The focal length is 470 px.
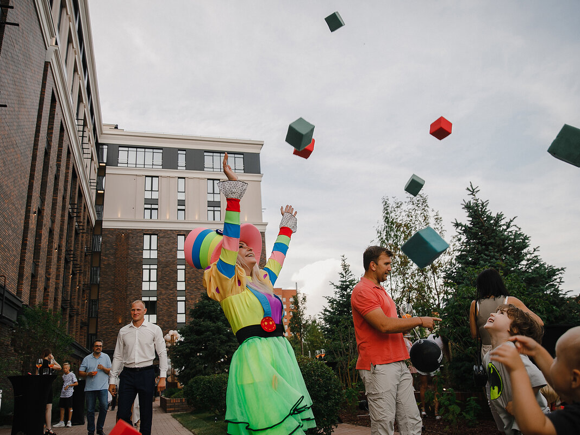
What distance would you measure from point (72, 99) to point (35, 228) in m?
11.7

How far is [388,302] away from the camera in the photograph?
4.26 metres

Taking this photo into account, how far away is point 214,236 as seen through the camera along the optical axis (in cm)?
426

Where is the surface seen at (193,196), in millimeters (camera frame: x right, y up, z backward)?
(-9891, 2203, -48402)

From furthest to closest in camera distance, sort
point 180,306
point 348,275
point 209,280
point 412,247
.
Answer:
point 180,306
point 348,275
point 412,247
point 209,280

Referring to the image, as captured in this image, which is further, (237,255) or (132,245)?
(132,245)

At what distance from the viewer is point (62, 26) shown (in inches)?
942

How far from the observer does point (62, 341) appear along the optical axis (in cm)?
1324

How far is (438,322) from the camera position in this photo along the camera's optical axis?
912 cm

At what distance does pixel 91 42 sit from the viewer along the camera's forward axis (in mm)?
32087

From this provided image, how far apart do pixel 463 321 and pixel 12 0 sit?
15591 mm

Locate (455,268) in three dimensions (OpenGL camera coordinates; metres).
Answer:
(5.40, -1.67, -15.51)

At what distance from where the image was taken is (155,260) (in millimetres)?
45972

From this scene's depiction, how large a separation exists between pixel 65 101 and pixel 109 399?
63.6 ft

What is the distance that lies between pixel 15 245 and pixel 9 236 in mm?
940

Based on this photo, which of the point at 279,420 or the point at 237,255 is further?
the point at 237,255

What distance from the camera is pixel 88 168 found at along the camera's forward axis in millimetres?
38290

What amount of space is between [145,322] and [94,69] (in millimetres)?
32401

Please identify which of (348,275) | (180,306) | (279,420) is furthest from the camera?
(180,306)

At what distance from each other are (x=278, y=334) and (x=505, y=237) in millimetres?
14769

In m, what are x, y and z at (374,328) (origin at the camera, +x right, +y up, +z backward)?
(0.70, -0.92, -3.94)

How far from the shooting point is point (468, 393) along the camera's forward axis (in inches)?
338

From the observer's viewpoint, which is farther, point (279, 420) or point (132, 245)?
point (132, 245)
